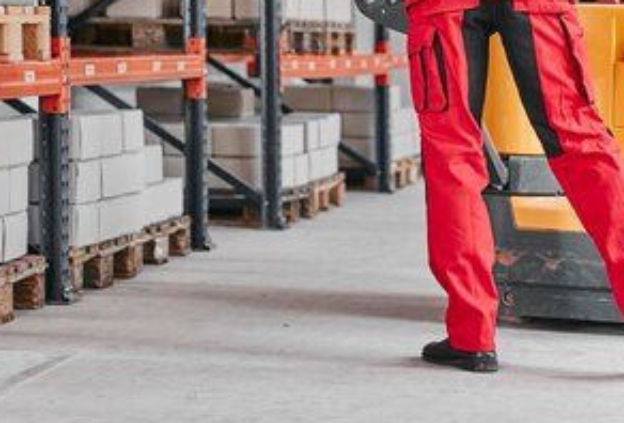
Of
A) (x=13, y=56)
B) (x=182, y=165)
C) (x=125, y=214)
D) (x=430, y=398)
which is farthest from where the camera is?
(x=182, y=165)

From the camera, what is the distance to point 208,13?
36.8ft

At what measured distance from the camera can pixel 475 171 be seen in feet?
19.9

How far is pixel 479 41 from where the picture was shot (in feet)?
19.9

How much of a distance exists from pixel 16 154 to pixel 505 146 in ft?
6.64

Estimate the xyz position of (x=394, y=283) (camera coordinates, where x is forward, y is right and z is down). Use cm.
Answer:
(857, 39, 34)

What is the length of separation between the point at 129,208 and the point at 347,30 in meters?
4.56

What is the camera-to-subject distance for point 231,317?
7488mm

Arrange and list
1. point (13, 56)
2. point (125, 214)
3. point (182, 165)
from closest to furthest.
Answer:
1. point (13, 56)
2. point (125, 214)
3. point (182, 165)

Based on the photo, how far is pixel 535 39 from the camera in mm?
5996

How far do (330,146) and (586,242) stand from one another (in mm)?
5703

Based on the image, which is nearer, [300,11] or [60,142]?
[60,142]

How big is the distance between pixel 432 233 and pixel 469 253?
151 mm

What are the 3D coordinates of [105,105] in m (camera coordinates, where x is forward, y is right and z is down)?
(12.41, -1.43, -0.73)

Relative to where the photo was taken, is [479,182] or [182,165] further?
[182,165]

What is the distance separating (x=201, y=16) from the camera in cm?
980

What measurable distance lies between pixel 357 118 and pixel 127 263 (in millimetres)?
5637

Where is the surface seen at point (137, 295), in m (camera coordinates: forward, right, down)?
(8.19, -0.79, 0.38)

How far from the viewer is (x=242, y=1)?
1117cm

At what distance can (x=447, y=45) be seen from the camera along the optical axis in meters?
5.99

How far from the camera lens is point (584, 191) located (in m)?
6.11

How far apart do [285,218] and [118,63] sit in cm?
302

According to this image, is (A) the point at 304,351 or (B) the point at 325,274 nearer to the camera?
(A) the point at 304,351
